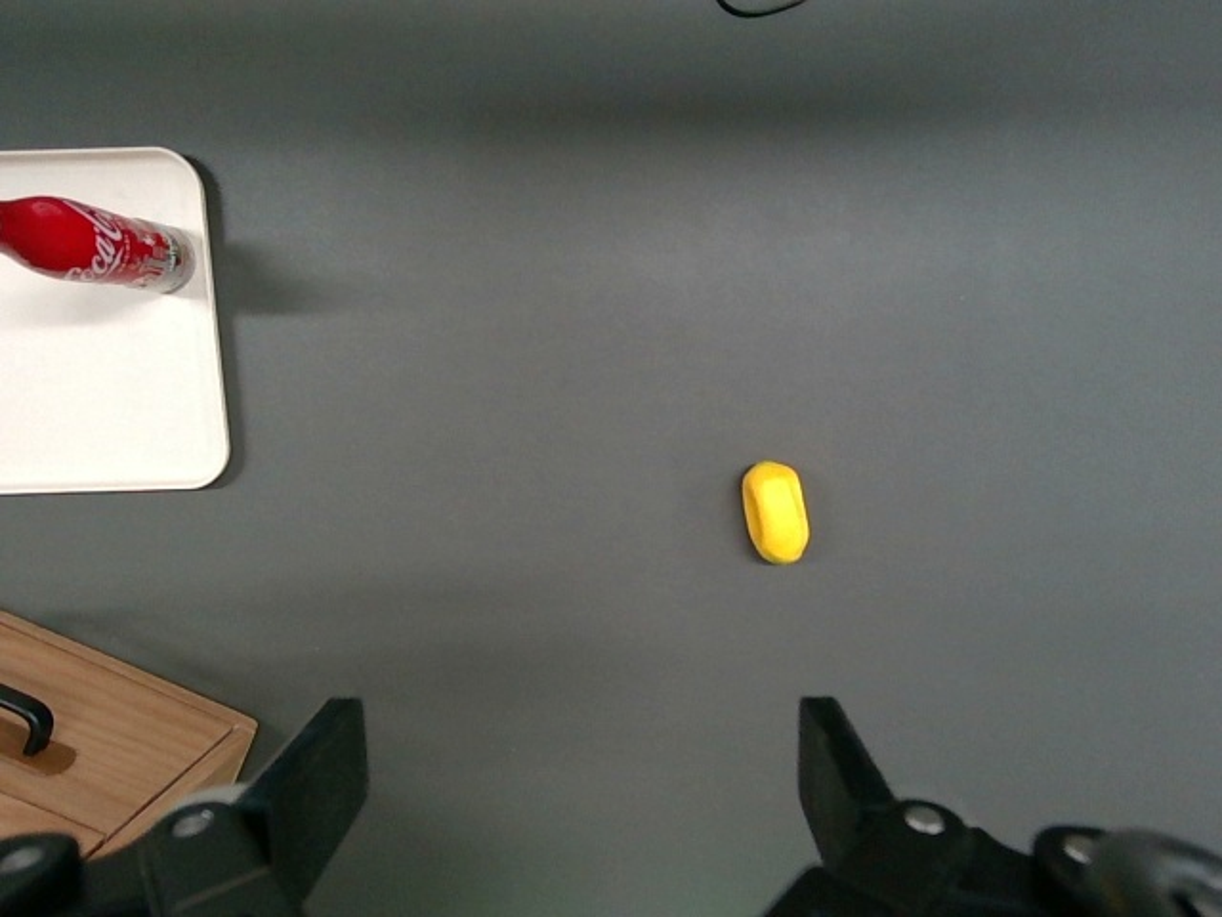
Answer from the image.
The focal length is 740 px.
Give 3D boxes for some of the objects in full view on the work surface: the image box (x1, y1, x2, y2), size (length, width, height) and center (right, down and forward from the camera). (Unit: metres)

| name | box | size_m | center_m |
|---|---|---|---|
| yellow object | [743, 460, 810, 564] | [0.080, 0.045, 0.047] | [0.128, 0.041, 0.582] |

